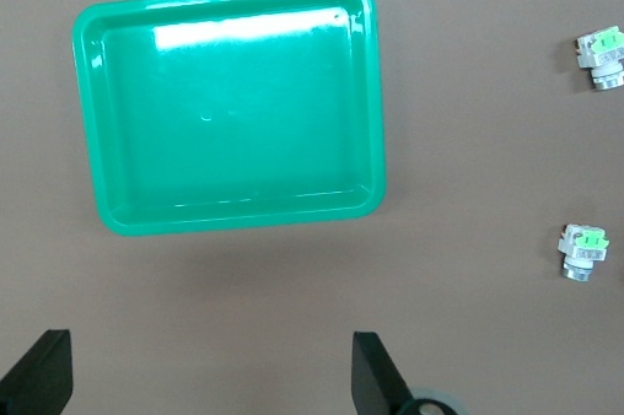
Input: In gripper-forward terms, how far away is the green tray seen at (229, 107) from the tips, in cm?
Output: Along where the gripper points, the separation between its tips and the green tray seen at (229, 107) is 40.3cm.
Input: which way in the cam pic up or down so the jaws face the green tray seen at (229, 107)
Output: Going by the hand-eye camera, the hand must shift toward the green tray seen at (229, 107) up.
